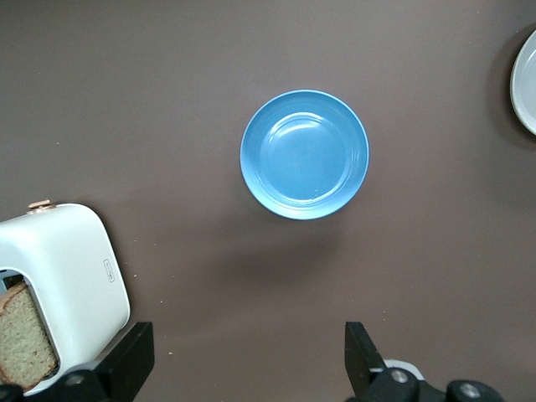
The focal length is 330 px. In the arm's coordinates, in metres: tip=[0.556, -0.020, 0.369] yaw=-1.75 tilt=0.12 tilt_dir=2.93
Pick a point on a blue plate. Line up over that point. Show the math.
Blue plate: at (304, 155)
Where the gripper would land: (265, 196)
Gap right in the picture ≈ 0.064 m
Gap up in the picture ≈ 0.062 m
Picture right, in the arm's axes = (cos(yaw), sin(yaw)) = (cos(-1.75), sin(-1.75)) = (-0.178, -0.984)
Picture up, in the arm's axes = (-sin(yaw), cos(yaw)) = (0.984, -0.178)
Move = gap right × picture right + gap up × picture up = 0.064 × (-0.178, -0.984) + 0.062 × (0.984, -0.178) = (0.050, -0.074) m
Target = tip + move = (0.556, -0.020) + (0.050, -0.074) = (0.606, -0.094) m
Distance to move = √(0.050² + (-0.074)²) = 0.089 m
Lined up before the move (within 0.02 m)? 0.089 ≥ 0.02, so no
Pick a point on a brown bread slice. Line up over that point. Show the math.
Brown bread slice: at (21, 334)
Where the gripper would land: (265, 196)
Gap right in the picture ≈ -0.280 m
Gap up in the picture ≈ -0.122 m
Picture right, in the arm's axes = (cos(yaw), sin(yaw)) = (cos(-1.75), sin(-1.75)) = (-0.178, -0.984)
Picture up, in the arm's axes = (-sin(yaw), cos(yaw)) = (0.984, -0.178)
Move = gap right × picture right + gap up × picture up = -0.280 × (-0.178, -0.984) + (-0.122) × (0.984, -0.178) = (-0.070, 0.297) m
Target = tip + move = (0.556, -0.020) + (-0.070, 0.297) = (0.486, 0.277) m
Distance to move = √((-0.070)² + 0.297²) = 0.305 m
Lined up before the move (within 0.02 m)? 0.305 ≥ 0.02, so no
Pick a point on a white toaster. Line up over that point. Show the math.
White toaster: at (72, 277)
Where the gripper would land: (265, 196)
Gap right in the picture ≈ -0.255 m
Gap up in the picture ≈ -0.083 m
Picture right, in the arm's axes = (cos(yaw), sin(yaw)) = (cos(-1.75), sin(-1.75)) = (-0.178, -0.984)
Picture up, in the arm's axes = (-sin(yaw), cos(yaw)) = (0.984, -0.178)
Move = gap right × picture right + gap up × picture up = -0.255 × (-0.178, -0.984) + (-0.083) × (0.984, -0.178) = (-0.036, 0.266) m
Target = tip + move = (0.556, -0.020) + (-0.036, 0.266) = (0.520, 0.246) m
Distance to move = √((-0.036)² + 0.266²) = 0.268 m
Lined up before the move (within 0.02 m)? 0.268 ≥ 0.02, so no
